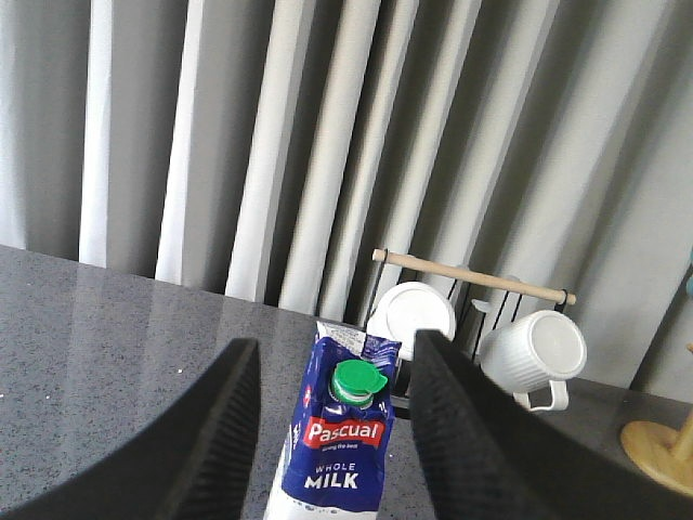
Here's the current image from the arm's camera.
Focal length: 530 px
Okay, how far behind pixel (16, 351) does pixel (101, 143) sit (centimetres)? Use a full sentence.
The camera's distance to pixel (101, 143) is greater than its distance to pixel (16, 351) by 13.3 cm.
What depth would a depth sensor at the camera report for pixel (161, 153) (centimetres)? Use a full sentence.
The estimated depth of pixel (161, 153) from the camera is 77.2 cm.
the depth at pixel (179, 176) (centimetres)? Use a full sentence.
The depth at pixel (179, 176) is 73.5 cm.
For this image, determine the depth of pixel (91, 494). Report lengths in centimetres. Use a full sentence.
The z-distance from the camera to pixel (91, 494) is 6.4 cm.
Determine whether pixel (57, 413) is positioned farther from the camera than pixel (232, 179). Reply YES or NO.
NO
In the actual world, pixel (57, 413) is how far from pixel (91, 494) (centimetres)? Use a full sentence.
A string stretched from pixel (57, 413) to pixel (91, 494) would measure 53.9 cm.
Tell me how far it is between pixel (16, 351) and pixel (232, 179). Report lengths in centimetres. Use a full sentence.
The direct distance between pixel (16, 351) and pixel (232, 179) works out to 34.2 cm.
